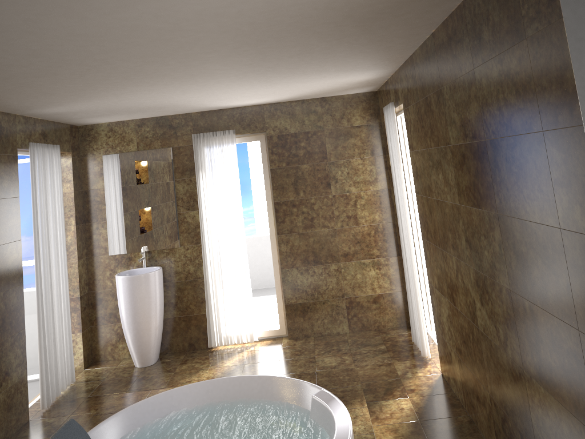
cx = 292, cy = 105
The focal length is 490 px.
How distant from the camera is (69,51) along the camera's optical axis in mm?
2602

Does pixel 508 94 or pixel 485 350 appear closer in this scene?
pixel 508 94

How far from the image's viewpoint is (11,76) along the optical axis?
117 inches

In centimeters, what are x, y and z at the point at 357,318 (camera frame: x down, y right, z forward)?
(223, 68, 517)

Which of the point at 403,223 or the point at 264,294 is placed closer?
the point at 403,223

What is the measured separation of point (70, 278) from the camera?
509 cm

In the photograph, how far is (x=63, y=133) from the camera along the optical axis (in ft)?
16.8

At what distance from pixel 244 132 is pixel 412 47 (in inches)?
98.8

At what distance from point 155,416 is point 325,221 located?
2410 mm

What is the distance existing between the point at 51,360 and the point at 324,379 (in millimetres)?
2384

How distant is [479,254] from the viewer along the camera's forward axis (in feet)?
8.90

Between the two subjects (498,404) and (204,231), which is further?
(204,231)

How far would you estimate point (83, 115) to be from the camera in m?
4.81

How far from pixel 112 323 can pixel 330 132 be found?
121 inches

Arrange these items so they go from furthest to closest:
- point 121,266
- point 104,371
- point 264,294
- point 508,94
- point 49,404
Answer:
point 264,294
point 121,266
point 104,371
point 49,404
point 508,94

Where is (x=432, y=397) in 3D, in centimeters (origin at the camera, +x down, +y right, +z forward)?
(212, 102, 359)

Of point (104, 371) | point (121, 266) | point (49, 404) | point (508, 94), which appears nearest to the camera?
point (508, 94)

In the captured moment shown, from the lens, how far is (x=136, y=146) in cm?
545

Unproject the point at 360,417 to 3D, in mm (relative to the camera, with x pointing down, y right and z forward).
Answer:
(2010, 437, 3187)

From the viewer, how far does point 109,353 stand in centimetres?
518

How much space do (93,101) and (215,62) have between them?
1.49 meters

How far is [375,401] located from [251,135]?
9.41ft

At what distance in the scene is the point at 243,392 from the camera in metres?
3.77
